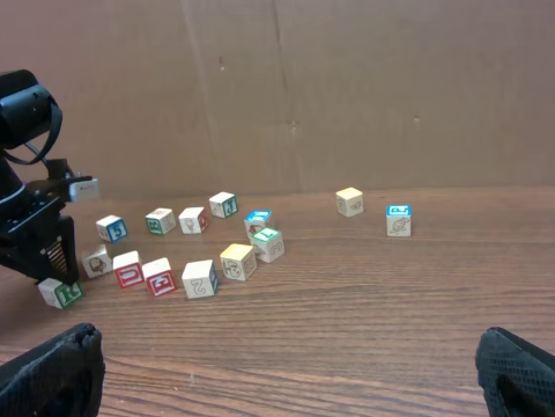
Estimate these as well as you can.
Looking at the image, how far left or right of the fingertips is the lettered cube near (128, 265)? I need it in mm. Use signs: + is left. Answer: 208
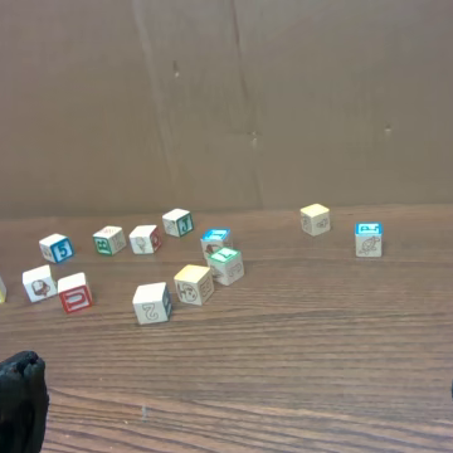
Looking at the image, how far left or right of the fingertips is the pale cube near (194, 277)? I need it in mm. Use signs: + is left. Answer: 72
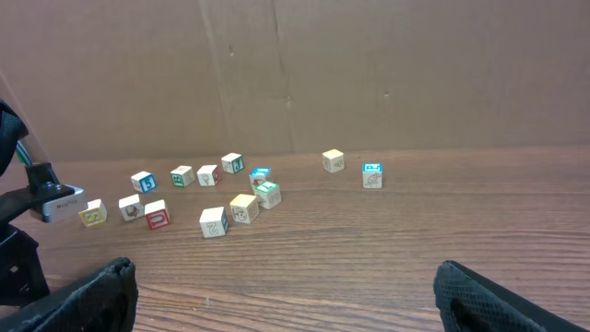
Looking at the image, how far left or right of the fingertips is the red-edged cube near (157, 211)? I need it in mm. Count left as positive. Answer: 208
